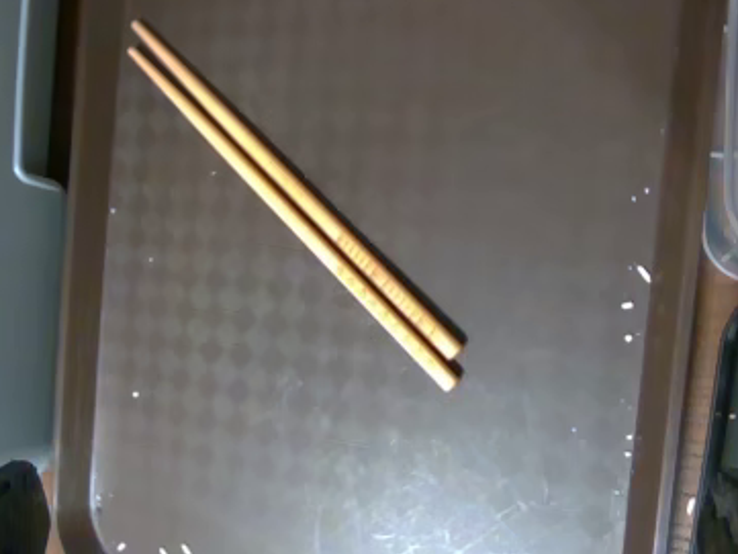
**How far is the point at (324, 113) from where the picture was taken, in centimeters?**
Approx. 30.5 centimeters.

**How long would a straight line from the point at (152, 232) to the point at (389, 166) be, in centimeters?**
Approx. 13.5 centimeters.

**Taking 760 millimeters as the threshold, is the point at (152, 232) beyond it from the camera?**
No.

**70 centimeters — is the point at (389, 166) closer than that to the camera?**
Yes.

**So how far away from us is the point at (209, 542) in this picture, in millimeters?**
Approx. 333 millimeters.

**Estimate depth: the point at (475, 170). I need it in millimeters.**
Approx. 278 millimeters.

